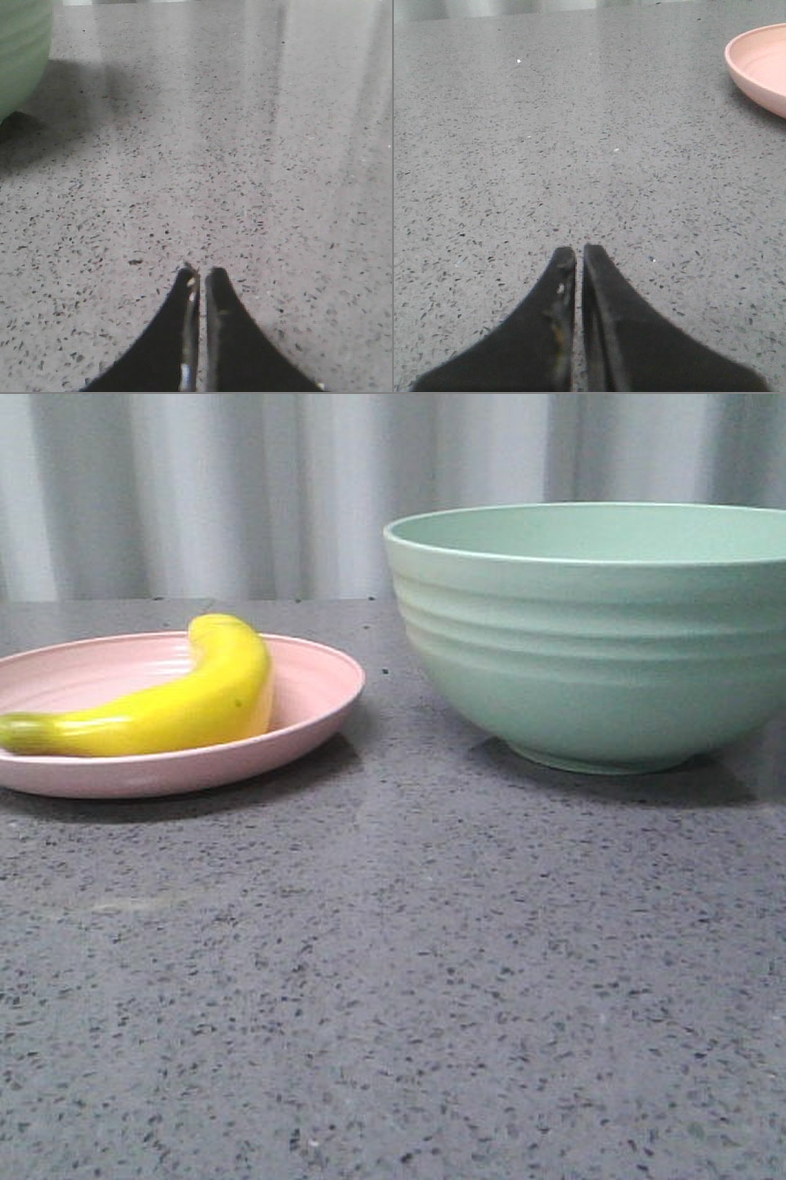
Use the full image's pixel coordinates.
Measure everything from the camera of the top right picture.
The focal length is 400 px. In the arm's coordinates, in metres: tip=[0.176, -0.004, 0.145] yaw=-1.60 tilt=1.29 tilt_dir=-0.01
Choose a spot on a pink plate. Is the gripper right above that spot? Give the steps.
Pink plate: at (779, 73)
Going straight down, the gripper lands at: (575, 367)
Error right in the image ≈ 0.166 m
Error up in the image ≈ 0.242 m
Image right, in the arm's axes = (cos(yaw), sin(yaw)) = (cos(-1.60), sin(-1.60)) = (-0.029, -1.000)
Image up, in the arm's axes = (-sin(yaw), cos(yaw)) = (1.000, -0.029)
Move = error right × image right + error up × image up = 0.166 × (-0.029, -1.000) + 0.242 × (1.000, -0.029) = (0.237, -0.173) m
New position = tip + move = (0.176, -0.004) + (0.237, -0.173) = (0.413, -0.177) m
Distance to move = √(0.237² + (-0.173)²) = 0.293 m
Lined up (within 0.02 m)? 0.293 ≥ 0.02, so no
